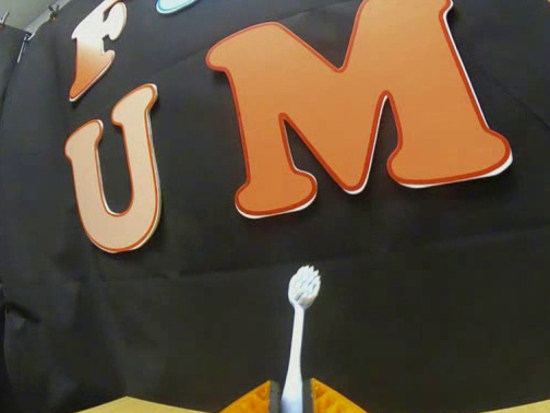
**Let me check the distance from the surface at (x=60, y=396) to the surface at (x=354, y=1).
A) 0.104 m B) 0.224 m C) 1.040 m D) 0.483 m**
C

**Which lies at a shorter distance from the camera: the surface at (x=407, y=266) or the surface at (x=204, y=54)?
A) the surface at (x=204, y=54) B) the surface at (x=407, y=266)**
B

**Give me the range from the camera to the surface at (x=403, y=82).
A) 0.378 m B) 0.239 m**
A

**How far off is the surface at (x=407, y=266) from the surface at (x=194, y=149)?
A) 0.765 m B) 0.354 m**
B

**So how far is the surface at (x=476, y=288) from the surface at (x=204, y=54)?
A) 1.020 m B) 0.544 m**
B

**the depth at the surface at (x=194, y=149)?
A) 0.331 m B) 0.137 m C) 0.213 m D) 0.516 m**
D

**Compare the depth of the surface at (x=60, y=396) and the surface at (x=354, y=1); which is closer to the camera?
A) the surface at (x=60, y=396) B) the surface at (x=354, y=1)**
B

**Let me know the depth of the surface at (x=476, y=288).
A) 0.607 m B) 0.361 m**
B

